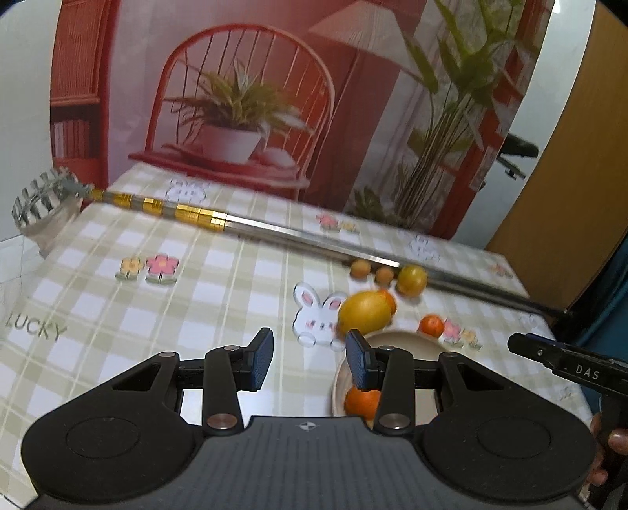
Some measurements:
The camera sees the beige plate located at (419, 344) at a depth of 32 cm.
The camera sees the long metal pole located at (336, 250) at a depth of 41 cm.
The camera sees the yellow-green fruit located at (367, 312) at a depth of 30 cm.
For the yellow-green fruit located at (367, 312), the width is 6 cm.
The segment joining the beige plate located at (419, 344) and the yellow-green fruit located at (367, 312) has a length of 8 cm.
